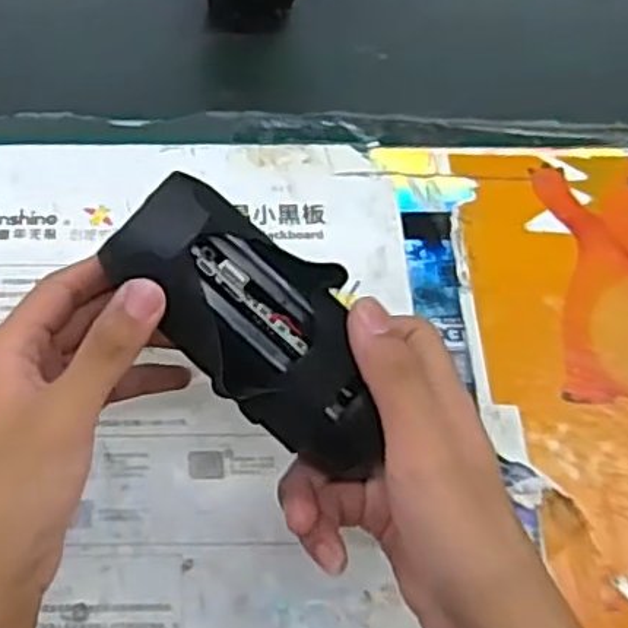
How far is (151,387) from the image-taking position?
17.35 inches

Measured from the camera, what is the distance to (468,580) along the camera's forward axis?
36.2 centimetres

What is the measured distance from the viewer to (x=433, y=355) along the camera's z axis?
42.4cm

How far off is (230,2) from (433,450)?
34.2 cm

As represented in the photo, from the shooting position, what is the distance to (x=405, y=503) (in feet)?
1.20

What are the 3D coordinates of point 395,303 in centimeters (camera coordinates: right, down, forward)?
(4.7, -1.0, 52.7)

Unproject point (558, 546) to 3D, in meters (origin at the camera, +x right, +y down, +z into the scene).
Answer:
(0.123, 0.116, 0.497)

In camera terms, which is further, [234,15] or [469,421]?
[234,15]

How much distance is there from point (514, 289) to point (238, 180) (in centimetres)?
18.3

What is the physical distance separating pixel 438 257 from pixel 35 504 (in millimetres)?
298

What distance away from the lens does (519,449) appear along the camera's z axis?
50.9cm

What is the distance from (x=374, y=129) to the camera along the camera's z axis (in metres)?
0.56

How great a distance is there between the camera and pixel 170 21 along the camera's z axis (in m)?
0.60

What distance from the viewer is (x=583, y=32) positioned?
716 mm

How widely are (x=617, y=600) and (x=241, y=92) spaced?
387 millimetres

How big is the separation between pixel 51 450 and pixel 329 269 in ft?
0.47

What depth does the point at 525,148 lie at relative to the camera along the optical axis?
57.8 cm

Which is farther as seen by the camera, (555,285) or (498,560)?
(555,285)

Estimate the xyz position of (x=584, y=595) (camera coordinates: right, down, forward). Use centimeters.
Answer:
(13.4, 13.8, 49.5)

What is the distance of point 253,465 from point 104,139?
22.7cm

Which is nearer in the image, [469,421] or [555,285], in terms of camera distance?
[469,421]
